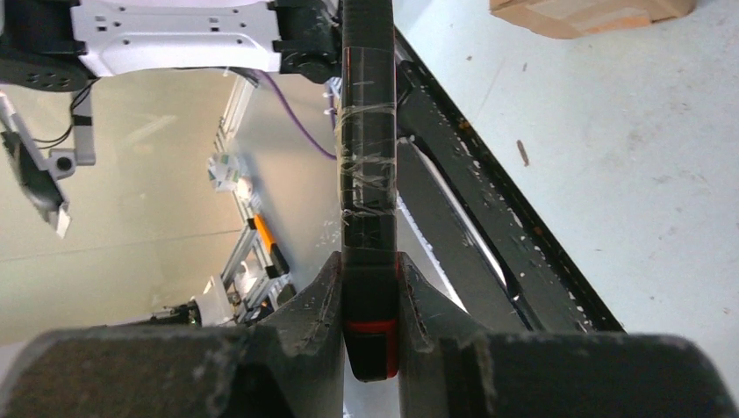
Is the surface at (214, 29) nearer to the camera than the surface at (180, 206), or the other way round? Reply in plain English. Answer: From the camera's viewpoint, the closer of the surface at (180, 206) and the surface at (214, 29) is the surface at (214, 29).
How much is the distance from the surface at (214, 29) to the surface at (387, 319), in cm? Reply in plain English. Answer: The vector from the surface at (214, 29) to the surface at (387, 319) has a length of 40.4cm.
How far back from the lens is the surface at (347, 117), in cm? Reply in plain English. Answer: From where the picture was taken, the surface at (347, 117) is about 11.7cm away.
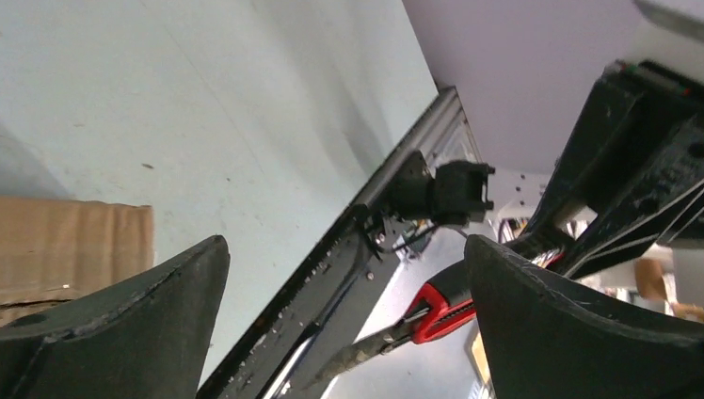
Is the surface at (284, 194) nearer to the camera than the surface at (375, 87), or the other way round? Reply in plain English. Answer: From the camera's viewpoint, the closer of the surface at (375, 87) and the surface at (284, 194) is the surface at (284, 194).
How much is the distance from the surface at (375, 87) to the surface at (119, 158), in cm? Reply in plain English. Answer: The vector from the surface at (375, 87) to the surface at (119, 158) has a length of 38.5cm.
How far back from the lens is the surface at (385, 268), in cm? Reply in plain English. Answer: From where the picture was taken, the surface at (385, 268) is about 59.3cm away.
